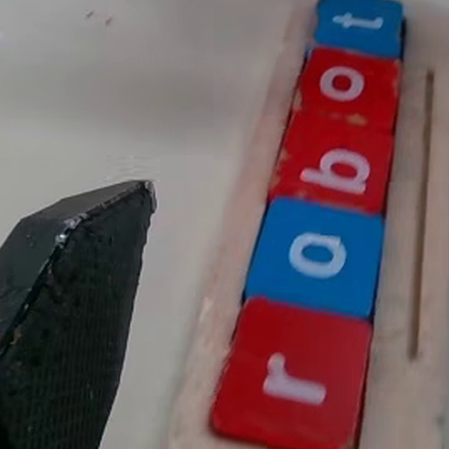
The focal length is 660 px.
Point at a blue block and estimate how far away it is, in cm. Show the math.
Pixel: (317, 251)
Opposite edges: (256, 246), (378, 267)
Apparent span = √((378 - 256)² + (267 - 246)²) = 124 px
Actual span ≈ 3.1 cm
Depth = focal length × actual span / apparent span = 660 × 3.1 / 124 = 16.5 cm
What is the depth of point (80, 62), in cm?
20.9
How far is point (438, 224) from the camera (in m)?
0.182
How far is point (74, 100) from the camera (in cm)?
19.8
